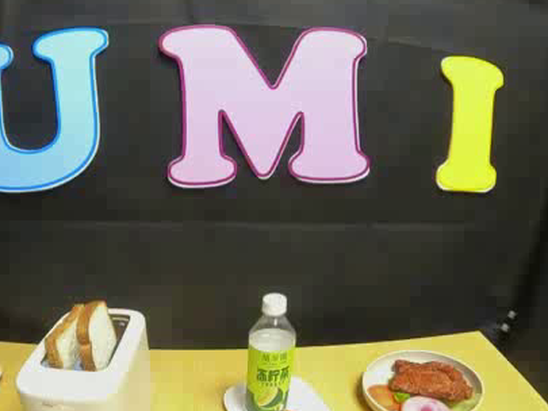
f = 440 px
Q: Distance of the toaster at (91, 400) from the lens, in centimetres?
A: About 39.4 centimetres
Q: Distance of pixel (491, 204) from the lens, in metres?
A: About 0.845 metres
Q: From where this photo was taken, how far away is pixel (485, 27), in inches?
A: About 30.2 inches
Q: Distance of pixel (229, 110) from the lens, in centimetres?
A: About 72.5 centimetres
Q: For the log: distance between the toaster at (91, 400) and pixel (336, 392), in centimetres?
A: About 38.9 centimetres
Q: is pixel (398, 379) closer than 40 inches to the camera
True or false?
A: True
